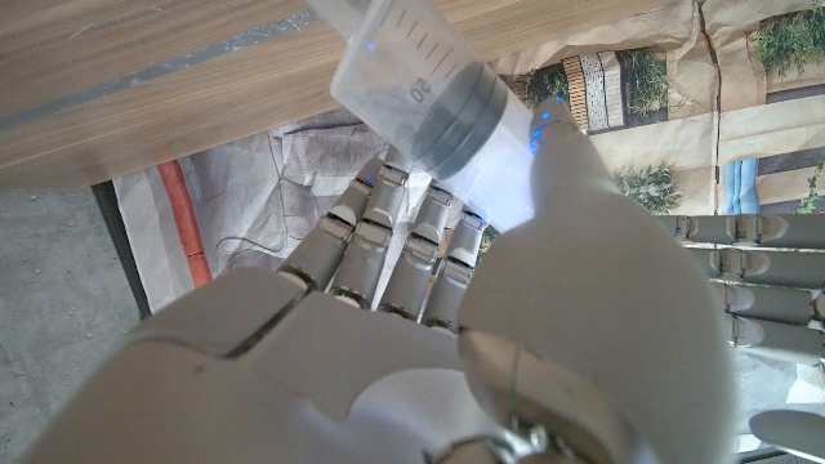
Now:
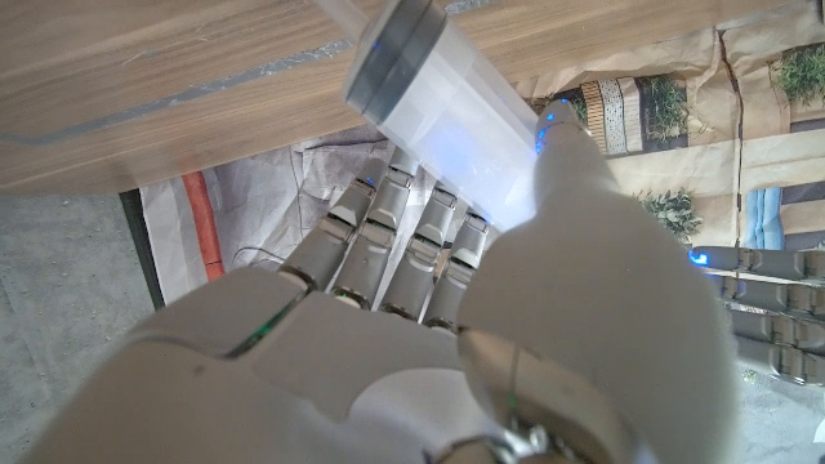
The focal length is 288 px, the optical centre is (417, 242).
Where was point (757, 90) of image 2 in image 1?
[735, 62]
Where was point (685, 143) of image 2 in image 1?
[665, 117]
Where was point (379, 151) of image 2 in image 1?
[360, 134]
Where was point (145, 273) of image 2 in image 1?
[124, 268]
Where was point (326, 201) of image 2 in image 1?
[308, 187]
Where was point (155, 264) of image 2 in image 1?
[134, 258]
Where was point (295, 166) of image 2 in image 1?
[275, 152]
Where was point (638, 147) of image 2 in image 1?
[620, 122]
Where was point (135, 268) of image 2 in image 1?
[114, 263]
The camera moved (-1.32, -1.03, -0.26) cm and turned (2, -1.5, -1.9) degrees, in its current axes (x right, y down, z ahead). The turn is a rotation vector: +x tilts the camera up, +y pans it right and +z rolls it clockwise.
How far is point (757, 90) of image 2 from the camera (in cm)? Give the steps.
Match in image 1: (735, 62)
Lens distortion: small, but non-square pixels can throw off triangulation
Depth by eye ≈ 46.5 cm
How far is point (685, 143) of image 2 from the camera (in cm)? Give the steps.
Match in image 1: (665, 117)
Lens distortion: small, but non-square pixels can throw off triangulation
Depth by eye ≈ 48.5 cm
